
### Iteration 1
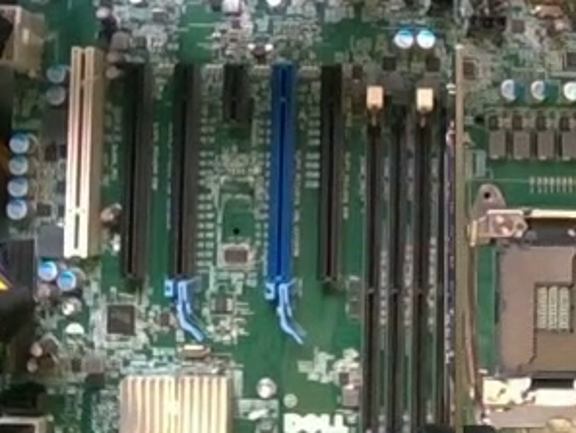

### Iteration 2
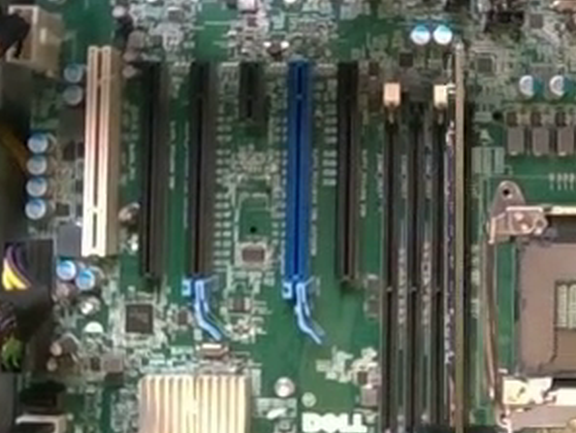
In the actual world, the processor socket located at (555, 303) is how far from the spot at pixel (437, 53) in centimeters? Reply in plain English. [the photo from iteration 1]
The distance separating the processor socket located at (555, 303) and the spot at pixel (437, 53) is roughly 11.9cm.
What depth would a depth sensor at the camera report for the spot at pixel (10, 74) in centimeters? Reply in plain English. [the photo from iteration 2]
From the lens, the spot at pixel (10, 74) is about 33.3cm away.
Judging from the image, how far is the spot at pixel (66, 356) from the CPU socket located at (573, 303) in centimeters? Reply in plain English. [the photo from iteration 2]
The distance of the spot at pixel (66, 356) from the CPU socket located at (573, 303) is about 21.3cm.
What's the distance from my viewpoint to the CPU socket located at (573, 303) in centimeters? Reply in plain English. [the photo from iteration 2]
Seen from the camera, the CPU socket located at (573, 303) lies at a depth of 31.1cm.
